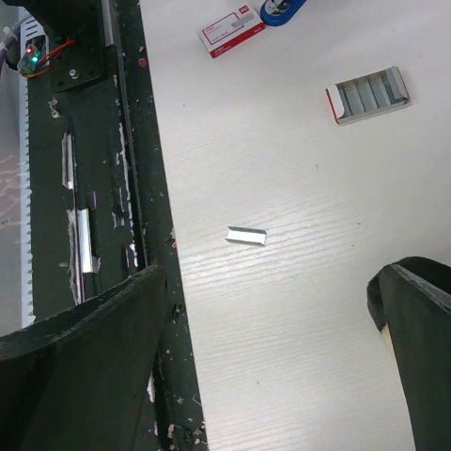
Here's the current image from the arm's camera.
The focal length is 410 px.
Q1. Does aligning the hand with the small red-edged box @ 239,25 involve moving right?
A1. no

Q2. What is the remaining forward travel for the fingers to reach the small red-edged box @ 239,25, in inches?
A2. 14.7

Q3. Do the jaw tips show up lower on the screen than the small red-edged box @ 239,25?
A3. yes

